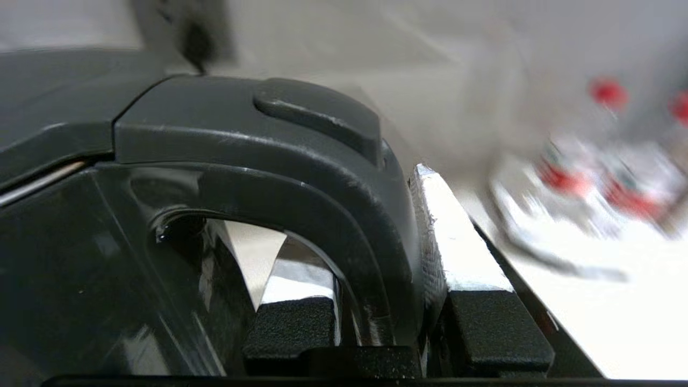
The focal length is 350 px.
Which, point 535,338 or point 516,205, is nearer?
point 535,338

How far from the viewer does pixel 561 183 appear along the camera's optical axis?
493mm

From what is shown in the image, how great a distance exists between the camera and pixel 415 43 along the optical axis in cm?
43.8

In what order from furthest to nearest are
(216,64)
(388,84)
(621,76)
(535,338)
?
(621,76) → (388,84) → (216,64) → (535,338)

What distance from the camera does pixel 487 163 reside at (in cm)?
61.7

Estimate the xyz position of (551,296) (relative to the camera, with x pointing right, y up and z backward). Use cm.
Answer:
(28.1, -13.3, -46.7)

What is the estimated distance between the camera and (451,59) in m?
0.469

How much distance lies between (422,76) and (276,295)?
44.8 centimetres

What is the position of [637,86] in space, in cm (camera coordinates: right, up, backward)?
(52.8, 20.0, -62.0)

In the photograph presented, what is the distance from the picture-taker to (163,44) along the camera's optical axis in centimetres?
34.9

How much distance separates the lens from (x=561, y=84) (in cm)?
56.1

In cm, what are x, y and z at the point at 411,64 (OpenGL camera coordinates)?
(8.9, 17.4, -45.5)

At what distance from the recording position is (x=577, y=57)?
0.536 m

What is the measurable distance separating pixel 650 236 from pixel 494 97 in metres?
0.334

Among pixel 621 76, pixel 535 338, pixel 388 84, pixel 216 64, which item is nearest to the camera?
pixel 535 338

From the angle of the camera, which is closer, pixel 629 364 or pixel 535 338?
pixel 535 338

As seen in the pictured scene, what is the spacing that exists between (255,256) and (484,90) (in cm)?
41.6

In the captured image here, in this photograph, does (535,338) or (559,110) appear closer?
(535,338)

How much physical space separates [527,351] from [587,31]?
616mm

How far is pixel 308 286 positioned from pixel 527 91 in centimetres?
58.2

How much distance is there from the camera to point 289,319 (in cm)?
7.6

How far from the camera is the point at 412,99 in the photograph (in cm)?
48.8

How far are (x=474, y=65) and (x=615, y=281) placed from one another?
14.40 inches
